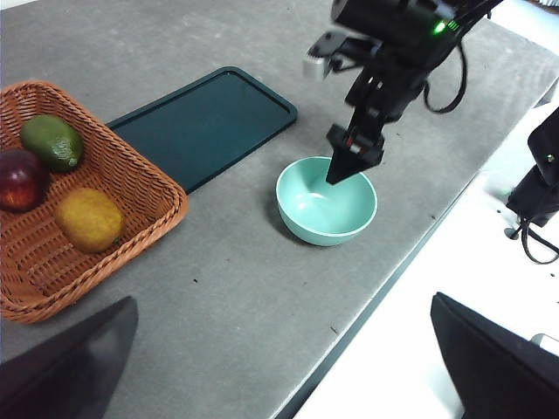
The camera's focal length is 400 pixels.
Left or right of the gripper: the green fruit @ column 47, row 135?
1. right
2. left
2
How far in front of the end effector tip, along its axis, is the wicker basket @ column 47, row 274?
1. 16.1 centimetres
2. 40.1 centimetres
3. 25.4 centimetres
3
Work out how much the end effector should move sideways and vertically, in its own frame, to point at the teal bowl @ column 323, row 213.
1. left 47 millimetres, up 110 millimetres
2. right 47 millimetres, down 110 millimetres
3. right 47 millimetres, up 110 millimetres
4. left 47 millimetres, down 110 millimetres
2
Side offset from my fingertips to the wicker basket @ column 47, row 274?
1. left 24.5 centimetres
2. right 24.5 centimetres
1
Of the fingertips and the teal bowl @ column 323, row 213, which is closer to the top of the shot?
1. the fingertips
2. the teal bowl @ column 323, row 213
2
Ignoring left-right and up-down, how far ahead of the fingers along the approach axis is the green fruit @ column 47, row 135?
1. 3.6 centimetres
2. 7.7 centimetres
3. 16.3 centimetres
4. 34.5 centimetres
4
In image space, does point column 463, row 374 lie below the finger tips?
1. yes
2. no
1
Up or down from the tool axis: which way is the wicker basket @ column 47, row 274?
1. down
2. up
1
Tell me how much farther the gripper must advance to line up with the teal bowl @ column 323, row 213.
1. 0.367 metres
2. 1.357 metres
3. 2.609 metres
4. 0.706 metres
1
